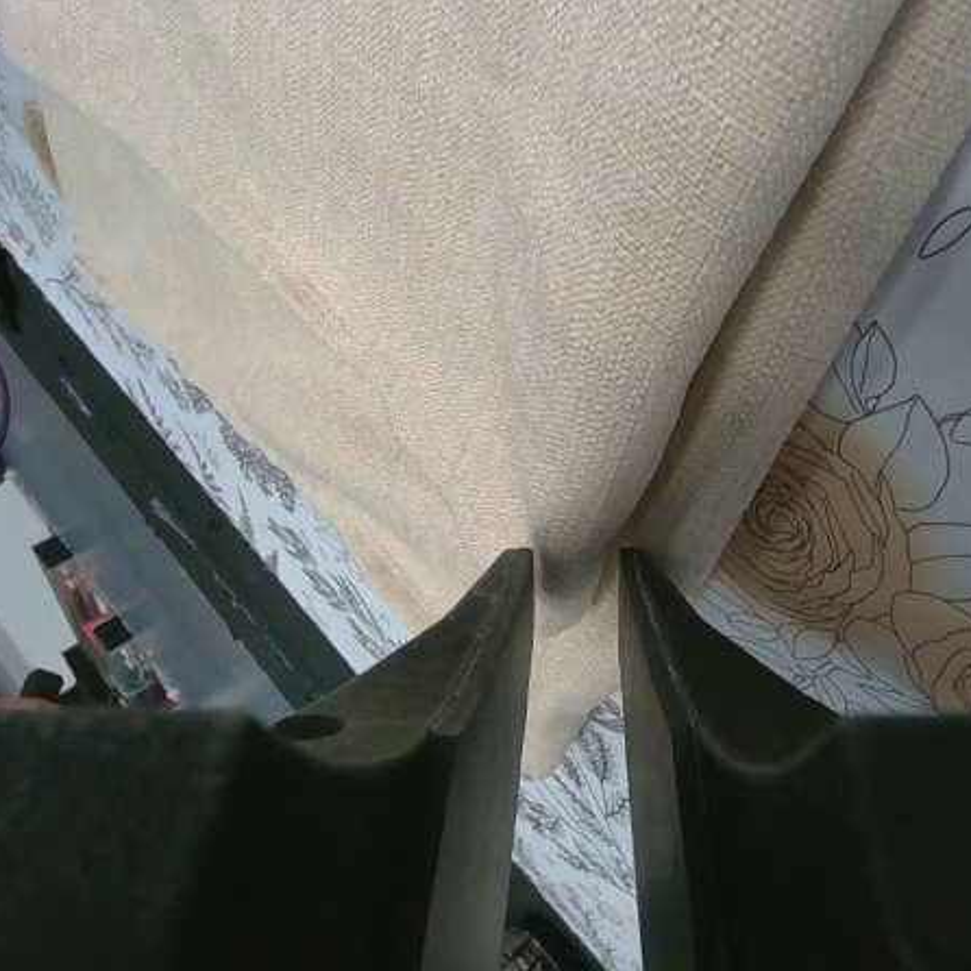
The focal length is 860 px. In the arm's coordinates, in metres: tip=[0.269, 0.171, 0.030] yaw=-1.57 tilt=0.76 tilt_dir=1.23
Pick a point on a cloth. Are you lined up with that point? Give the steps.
Cloth: pixel (438, 192)
Going straight down, the gripper lands at: (577, 565)
Error right in the image ~ -0.042 m
Error up in the image ~ 0.053 m
Image right, in the arm's axes = (cos(yaw), sin(yaw)) = (cos(-1.57), sin(-1.57)) = (0.001, -1.000)
Image up, in the arm's axes = (-sin(yaw), cos(yaw)) = (1.000, 0.001)
Move = error right * image right + error up * image up = -0.042 * (0.001, -1.000) + 0.053 * (1.000, 0.001) = (0.053, 0.042) m
Target = tip + move = (0.269, 0.171) + (0.053, 0.042) = (0.322, 0.213) m
Length of the move = sqrt(0.053**2 + 0.042**2) = 0.068 m
Lined up (within 0.02 m)? 0.068 >= 0.02, so no
